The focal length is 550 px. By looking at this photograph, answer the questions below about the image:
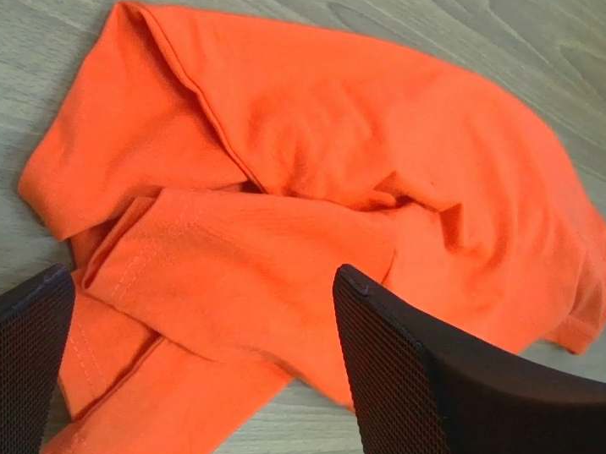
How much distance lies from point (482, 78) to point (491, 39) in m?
0.056

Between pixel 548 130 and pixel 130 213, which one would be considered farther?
pixel 548 130

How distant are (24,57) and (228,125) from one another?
3.72 inches

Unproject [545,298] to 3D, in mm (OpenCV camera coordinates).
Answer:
(179, 54, 445)

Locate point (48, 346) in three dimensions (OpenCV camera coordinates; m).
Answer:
(-0.059, 0.028, 0.121)

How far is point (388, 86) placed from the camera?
0.328 m

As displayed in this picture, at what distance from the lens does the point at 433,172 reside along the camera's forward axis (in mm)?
334

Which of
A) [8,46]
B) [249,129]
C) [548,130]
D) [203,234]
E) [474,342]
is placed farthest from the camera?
[548,130]

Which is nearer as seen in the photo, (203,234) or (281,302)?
(203,234)

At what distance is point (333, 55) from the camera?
1.019 ft

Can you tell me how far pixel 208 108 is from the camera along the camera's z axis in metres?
0.250

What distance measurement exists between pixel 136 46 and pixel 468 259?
0.258 m

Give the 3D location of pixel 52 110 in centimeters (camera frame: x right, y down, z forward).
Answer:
(-10.8, -5.0, 22.1)

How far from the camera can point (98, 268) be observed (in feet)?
0.732

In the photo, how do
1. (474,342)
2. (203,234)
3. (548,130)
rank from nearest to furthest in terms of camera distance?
(474,342)
(203,234)
(548,130)

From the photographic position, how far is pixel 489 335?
41.2 cm

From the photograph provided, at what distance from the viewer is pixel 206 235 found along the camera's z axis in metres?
0.248

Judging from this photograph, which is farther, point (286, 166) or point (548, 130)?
point (548, 130)

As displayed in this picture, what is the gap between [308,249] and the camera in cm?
28.0

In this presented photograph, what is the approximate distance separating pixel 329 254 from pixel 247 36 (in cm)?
11.8

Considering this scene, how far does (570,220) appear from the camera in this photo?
0.451 metres

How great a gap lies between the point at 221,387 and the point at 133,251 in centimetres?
8.9

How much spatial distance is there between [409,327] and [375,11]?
11.21 inches
